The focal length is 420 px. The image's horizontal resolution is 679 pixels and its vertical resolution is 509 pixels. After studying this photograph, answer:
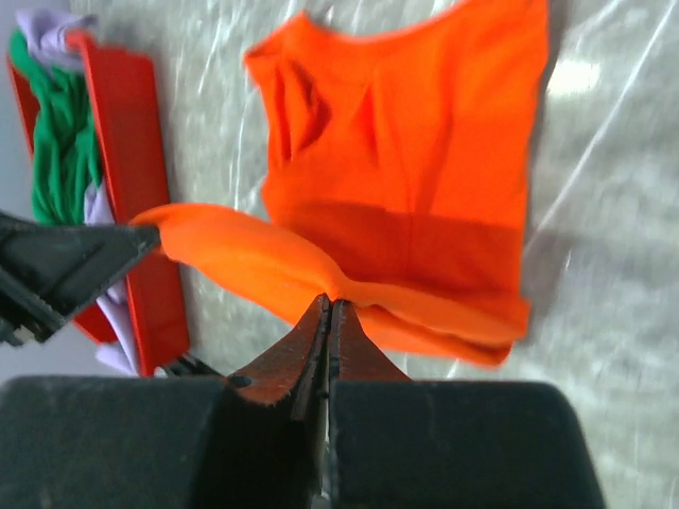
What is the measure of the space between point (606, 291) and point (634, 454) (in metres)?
0.106

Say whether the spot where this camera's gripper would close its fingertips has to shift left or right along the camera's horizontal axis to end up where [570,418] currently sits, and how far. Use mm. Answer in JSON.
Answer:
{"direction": "right", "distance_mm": 23}

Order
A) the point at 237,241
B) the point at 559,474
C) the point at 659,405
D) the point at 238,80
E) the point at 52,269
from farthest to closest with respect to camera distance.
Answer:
the point at 238,80
the point at 52,269
the point at 659,405
the point at 237,241
the point at 559,474

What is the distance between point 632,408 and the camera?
0.247 m

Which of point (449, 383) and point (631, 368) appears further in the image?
point (631, 368)

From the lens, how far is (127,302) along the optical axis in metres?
0.527

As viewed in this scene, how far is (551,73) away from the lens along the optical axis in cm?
23.1

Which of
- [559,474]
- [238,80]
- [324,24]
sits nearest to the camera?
[559,474]

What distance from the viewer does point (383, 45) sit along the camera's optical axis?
0.283m

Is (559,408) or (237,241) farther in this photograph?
(237,241)

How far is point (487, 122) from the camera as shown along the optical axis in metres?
0.248

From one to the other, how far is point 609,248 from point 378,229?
0.491ft

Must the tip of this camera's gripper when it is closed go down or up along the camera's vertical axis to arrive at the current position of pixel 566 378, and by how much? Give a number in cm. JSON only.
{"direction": "down", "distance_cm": 6.3}

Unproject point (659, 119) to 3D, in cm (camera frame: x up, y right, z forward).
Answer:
(6.6, 15.5, 20.5)

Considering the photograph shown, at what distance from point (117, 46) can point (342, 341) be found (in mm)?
601

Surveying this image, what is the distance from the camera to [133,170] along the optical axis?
49.0 cm

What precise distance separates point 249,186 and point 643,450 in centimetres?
38.3

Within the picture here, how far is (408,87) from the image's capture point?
0.270m

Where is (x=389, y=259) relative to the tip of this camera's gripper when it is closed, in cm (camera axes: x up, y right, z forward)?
(1.3, 3.7, 16.4)

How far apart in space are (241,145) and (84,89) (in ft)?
0.794

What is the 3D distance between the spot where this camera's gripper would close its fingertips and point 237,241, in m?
0.087

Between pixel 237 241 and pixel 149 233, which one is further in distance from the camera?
pixel 149 233

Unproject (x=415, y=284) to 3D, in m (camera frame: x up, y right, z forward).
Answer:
(-0.023, 0.049, 0.303)

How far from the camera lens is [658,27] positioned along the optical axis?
197 millimetres

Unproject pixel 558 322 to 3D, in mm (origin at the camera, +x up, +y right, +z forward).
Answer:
(-45, 134, 263)

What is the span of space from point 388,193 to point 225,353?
1.210 ft

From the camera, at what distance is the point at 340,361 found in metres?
0.087
